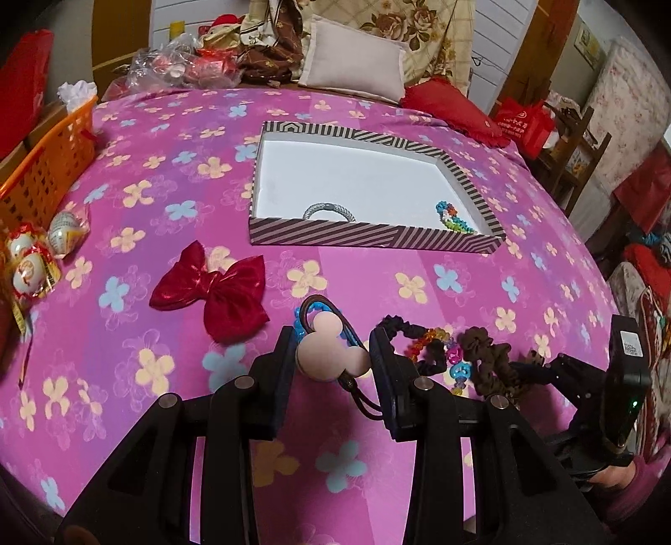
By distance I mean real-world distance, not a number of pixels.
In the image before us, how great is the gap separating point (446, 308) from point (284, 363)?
0.695 ft

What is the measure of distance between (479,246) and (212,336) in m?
0.321

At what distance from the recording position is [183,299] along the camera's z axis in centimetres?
18.8

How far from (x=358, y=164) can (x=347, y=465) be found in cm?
38.0

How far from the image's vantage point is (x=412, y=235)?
0.264m

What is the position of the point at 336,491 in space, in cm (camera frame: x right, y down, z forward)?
(0.3, 15.6, 13.7)

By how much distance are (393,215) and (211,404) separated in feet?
0.984

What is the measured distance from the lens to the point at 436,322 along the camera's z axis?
240 mm

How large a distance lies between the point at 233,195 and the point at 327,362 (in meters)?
0.249

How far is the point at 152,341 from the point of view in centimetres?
17.0

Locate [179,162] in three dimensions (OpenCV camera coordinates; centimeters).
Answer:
(-22.4, -16.4, 30.5)

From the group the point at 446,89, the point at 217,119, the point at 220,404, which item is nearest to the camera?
the point at 220,404

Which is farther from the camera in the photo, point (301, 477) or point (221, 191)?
point (221, 191)

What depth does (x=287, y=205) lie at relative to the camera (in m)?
0.287

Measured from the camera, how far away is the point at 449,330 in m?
0.237

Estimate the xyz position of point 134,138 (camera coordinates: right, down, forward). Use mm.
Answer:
(-369, -254, 327)

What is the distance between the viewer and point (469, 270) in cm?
29.3

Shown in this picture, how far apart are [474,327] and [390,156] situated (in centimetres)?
32.3

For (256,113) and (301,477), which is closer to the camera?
(301,477)

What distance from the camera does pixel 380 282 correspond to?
25.3 centimetres

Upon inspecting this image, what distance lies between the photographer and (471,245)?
29.7cm

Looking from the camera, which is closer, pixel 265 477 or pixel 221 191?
pixel 265 477

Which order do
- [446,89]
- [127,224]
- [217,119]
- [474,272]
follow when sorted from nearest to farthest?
[127,224], [474,272], [217,119], [446,89]
